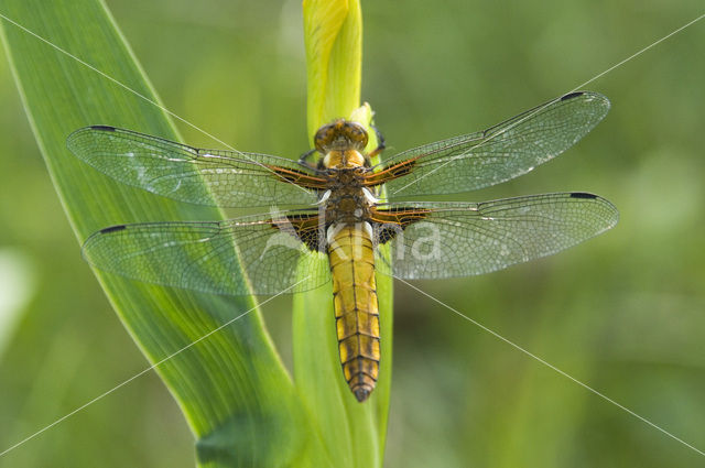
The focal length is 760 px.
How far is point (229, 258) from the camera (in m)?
0.097
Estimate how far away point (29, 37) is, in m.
0.091
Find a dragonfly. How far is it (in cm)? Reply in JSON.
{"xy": [345, 215], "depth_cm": 10.5}
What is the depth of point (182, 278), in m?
0.094
